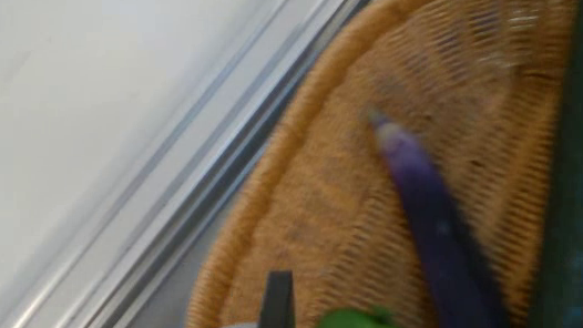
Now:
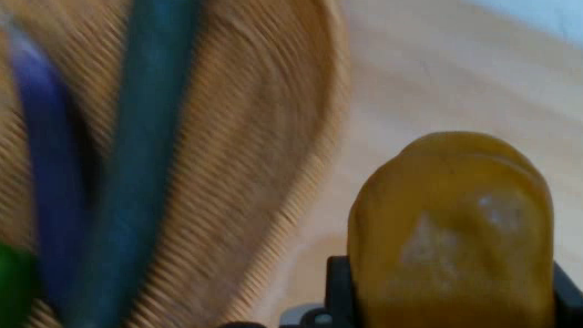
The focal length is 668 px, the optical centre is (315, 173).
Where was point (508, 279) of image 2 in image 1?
out of view
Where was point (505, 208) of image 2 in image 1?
out of view
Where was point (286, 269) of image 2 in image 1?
out of view
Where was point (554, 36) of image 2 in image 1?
out of view
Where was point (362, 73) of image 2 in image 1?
out of view
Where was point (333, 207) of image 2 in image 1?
out of view
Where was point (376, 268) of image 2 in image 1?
out of view
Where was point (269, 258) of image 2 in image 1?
out of view
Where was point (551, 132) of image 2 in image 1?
out of view
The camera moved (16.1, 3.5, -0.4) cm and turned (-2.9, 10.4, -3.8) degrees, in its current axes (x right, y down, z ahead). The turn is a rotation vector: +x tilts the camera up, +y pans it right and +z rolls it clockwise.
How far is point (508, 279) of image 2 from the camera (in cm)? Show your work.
In image 1: out of view, so can't triangulate
Estimated depth ≈ 14.4 cm
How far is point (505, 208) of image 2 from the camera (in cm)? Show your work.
In image 1: out of view, so can't triangulate
Estimated depth ≈ 14.5 cm
